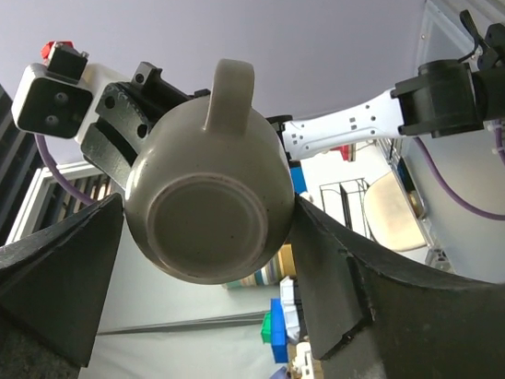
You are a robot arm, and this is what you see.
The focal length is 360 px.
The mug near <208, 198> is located 1.4 inches from the end effector's fingertips.
